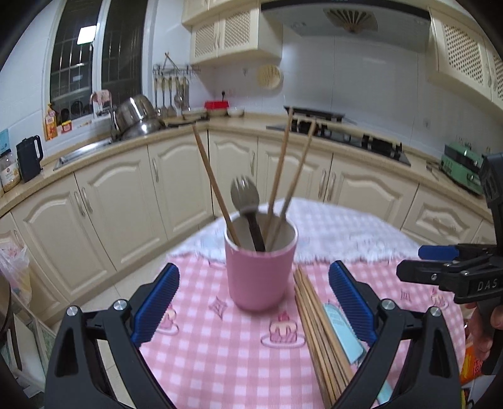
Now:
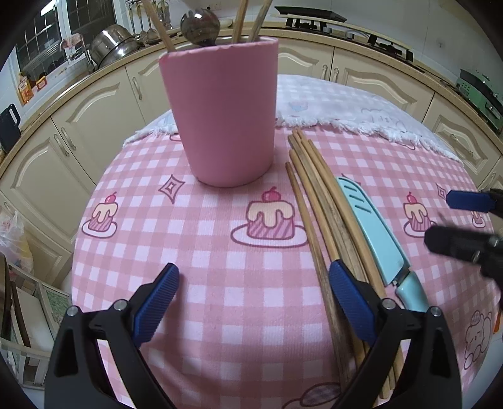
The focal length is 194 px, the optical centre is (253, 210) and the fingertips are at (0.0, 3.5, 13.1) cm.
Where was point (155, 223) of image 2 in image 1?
[210, 330]
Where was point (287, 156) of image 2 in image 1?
[293, 289]
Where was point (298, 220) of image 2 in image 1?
[300, 331]
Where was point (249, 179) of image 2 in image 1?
[270, 306]
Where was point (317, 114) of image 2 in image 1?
[315, 250]
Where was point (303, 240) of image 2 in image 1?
[302, 342]
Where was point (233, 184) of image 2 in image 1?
[260, 310]
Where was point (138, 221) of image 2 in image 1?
[197, 327]
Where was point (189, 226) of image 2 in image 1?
[234, 334]
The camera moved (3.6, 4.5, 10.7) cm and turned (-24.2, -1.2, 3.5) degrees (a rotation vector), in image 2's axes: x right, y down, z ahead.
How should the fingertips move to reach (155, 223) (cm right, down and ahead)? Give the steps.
In image 1: (210, 330)
Lens distortion: large, but it has little effect on this depth
With the camera's turn undone = (210, 330) rotated by (24.2, 1.2, -3.5) degrees = (224, 237)
Shift in x = 224 - 155 = 69 px
Pixels from centre = 224 - 253 = -29 px
Depth = (focal length · move right - pixels from centre · move ahead) / shift = (194 · 3.6 - (-29) · 10.7) / 69 = (698.4 - (-310.3)) / 69 = 1008.7 / 69 = 14.6 cm
Right of the camera ≈ -8.1 cm
Down from the camera ≈ 1.1 cm
Offset = (right, down, depth) - fingertips = (-8.1, 1.1, 14.6) - (0.0, 3.5, 13.1) = (-8.1, -2.4, 1.5) cm
Between the fingers? no
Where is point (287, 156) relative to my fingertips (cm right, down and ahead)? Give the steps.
In image 1: (293, 289)
Lens distortion: too large to triangulate
Depth by eye ≈ 17.7 cm
Right of the camera ≈ 3.3 cm
Down from the camera ≈ -5.1 cm
Offset = (right, down, depth) - fingertips = (3.3, -5.1, 17.7) - (0.0, 3.5, 13.1) = (3.3, -8.6, 4.6) cm
Between the fingers? no
